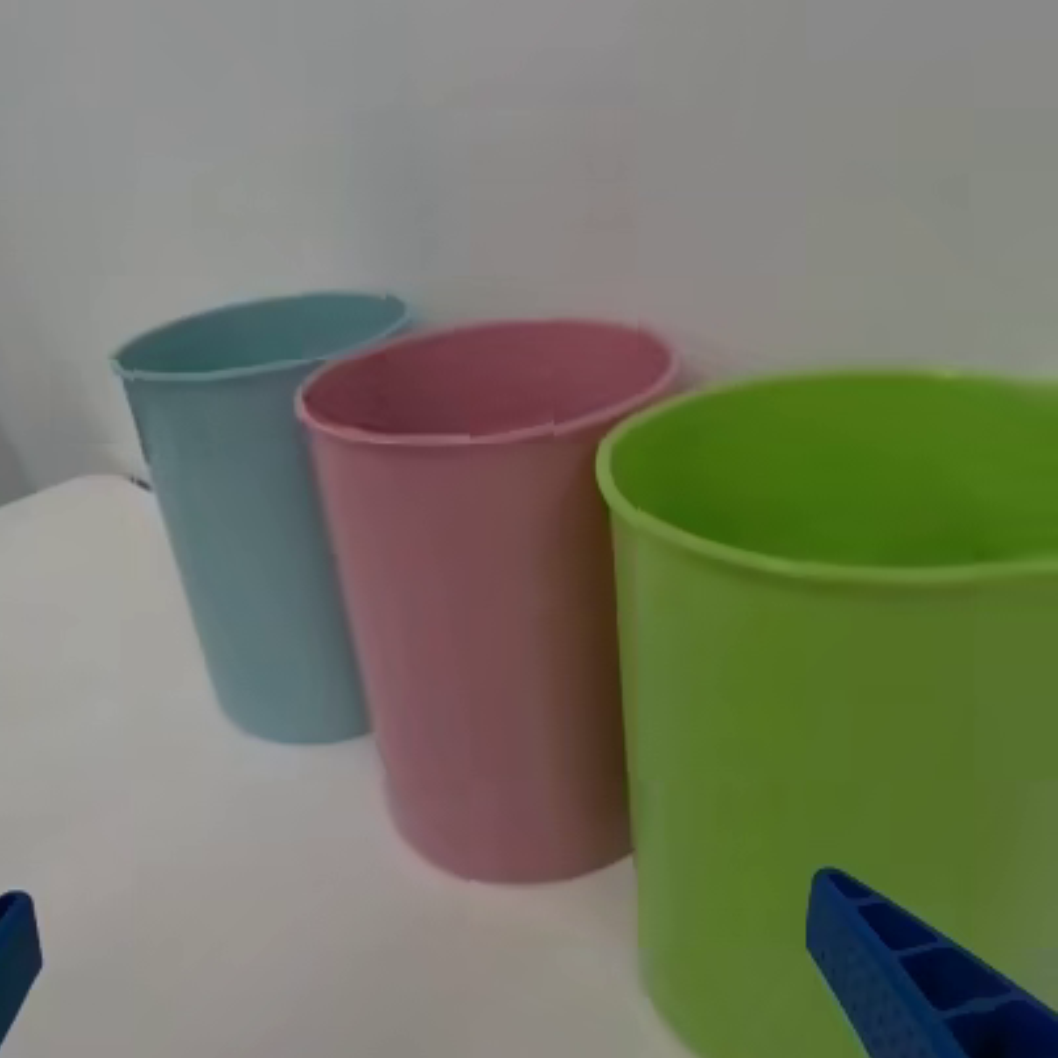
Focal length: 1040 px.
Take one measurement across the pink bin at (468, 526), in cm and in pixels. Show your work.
True size: about 26.4 cm
Opposite edges: (486, 324), (486, 878)
Size in the image = 878 - 324 = 554 px
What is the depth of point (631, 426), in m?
0.356
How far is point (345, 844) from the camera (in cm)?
51.5
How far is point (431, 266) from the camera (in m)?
0.566
